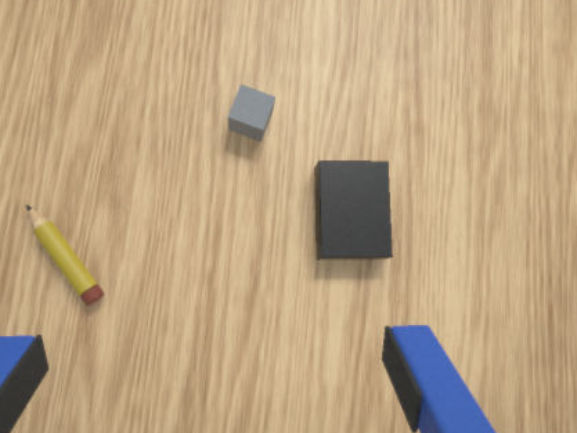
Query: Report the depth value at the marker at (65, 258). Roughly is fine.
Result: Around 37 cm
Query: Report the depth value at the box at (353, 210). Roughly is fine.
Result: Around 40 cm
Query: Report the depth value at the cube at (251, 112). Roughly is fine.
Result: Around 39 cm
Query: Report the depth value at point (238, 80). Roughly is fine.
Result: Around 43 cm
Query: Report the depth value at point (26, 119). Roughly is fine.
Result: Around 41 cm
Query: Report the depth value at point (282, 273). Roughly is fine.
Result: Around 41 cm
